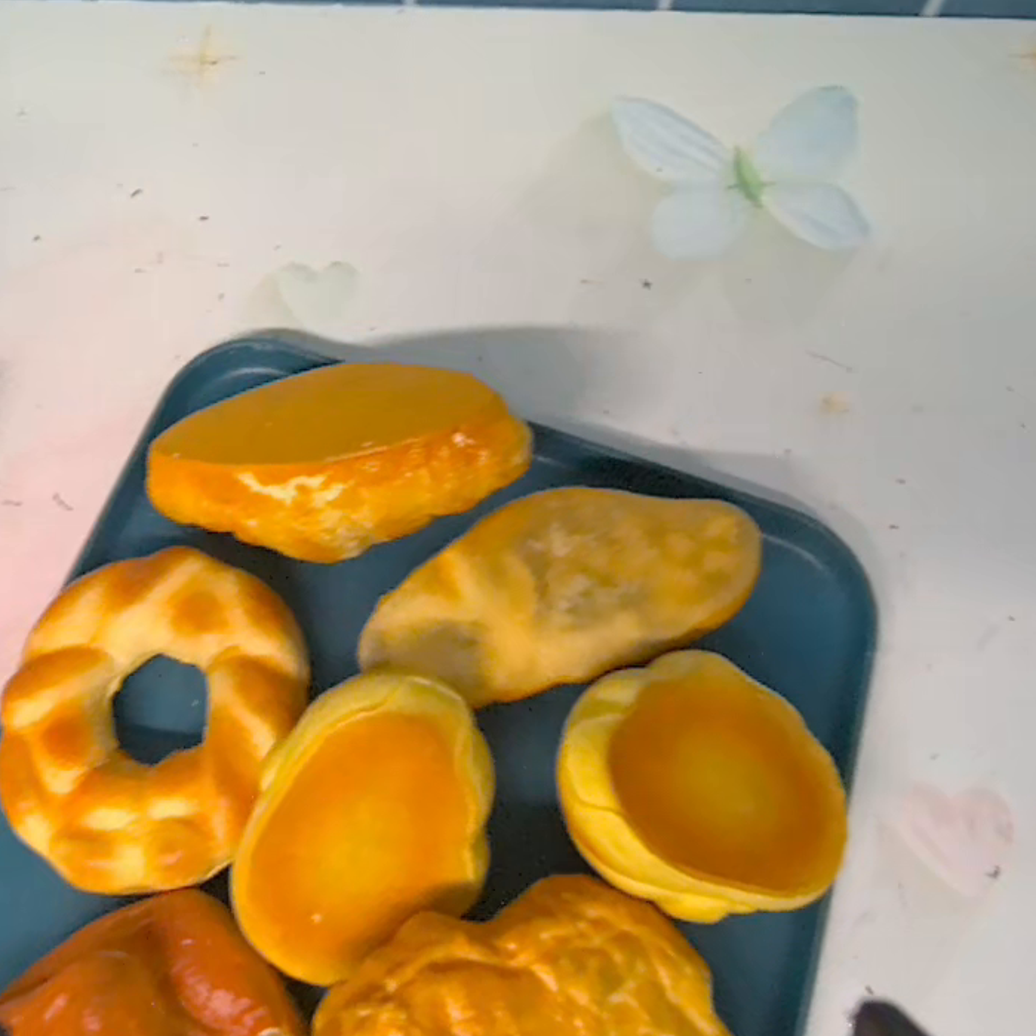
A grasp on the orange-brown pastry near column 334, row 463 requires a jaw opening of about sixty-three millimetres.
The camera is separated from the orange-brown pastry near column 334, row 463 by three hundred twelve millimetres.
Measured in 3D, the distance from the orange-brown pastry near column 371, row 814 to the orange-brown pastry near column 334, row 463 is ninety-nine millimetres.
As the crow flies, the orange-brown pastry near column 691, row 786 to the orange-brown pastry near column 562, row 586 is sixty-seven millimetres.
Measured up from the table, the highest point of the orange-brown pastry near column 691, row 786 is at seventy-four millimetres.
